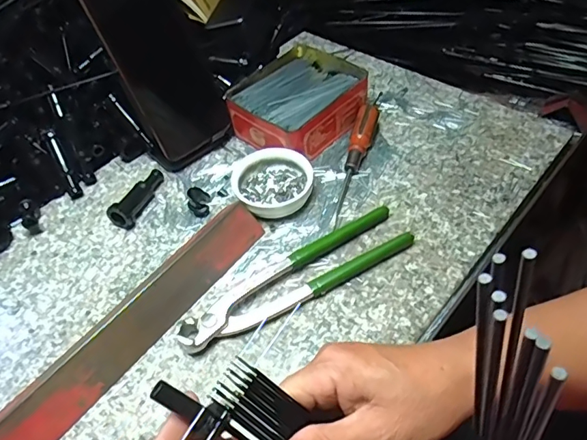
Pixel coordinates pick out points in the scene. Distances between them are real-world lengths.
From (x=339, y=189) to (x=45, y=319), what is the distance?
27.4cm

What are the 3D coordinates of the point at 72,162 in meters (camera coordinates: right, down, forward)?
(-0.217, -0.057, 0.480)

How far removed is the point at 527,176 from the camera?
45.1cm

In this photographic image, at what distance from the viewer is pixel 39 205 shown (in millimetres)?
490

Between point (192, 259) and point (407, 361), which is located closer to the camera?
point (407, 361)

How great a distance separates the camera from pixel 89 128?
49.3 cm

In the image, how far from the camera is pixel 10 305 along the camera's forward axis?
0.41 meters

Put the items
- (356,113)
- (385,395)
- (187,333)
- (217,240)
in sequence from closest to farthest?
(385,395)
(187,333)
(217,240)
(356,113)

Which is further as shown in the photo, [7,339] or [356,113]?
[356,113]

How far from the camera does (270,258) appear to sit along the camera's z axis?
0.41 meters

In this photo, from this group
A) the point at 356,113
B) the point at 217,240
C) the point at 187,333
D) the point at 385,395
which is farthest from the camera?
the point at 356,113

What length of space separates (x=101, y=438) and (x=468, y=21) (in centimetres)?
57.5

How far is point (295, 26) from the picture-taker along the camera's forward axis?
666 millimetres

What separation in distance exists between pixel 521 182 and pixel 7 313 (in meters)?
0.46

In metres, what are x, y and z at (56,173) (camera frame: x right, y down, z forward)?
(-0.235, -0.046, 0.483)

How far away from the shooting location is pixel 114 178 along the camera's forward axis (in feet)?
1.63

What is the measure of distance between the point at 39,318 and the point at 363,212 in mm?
286

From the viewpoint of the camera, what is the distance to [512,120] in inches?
19.88

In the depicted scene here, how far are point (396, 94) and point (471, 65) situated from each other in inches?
3.87

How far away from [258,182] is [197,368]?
0.18m

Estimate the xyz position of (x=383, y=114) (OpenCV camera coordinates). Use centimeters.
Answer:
(9.8, -11.5, 53.0)

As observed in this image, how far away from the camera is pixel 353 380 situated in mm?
258

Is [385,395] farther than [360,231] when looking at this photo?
No
